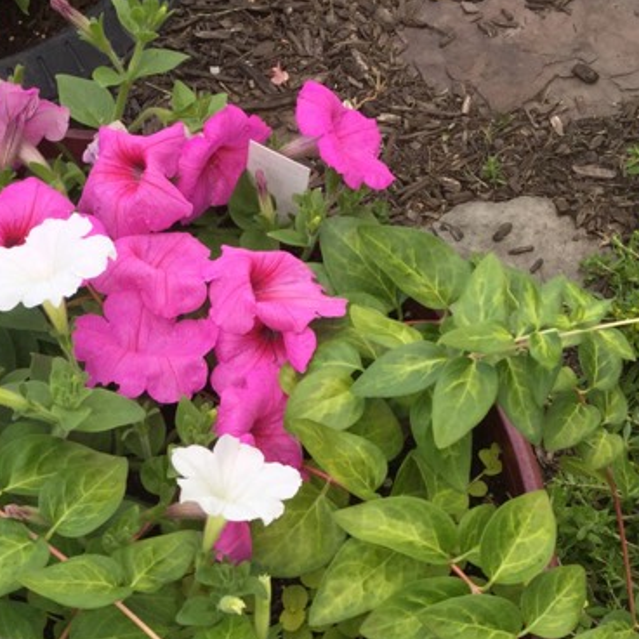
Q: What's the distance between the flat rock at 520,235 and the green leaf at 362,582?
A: ~52.3 centimeters
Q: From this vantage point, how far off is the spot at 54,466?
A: ~90.8 centimeters
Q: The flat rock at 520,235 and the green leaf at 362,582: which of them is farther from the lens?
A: the flat rock
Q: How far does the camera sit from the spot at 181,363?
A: ~92.1 centimeters
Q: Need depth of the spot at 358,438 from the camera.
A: ~92.2 centimeters
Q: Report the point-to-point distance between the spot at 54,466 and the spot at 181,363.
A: ~7.6 centimeters
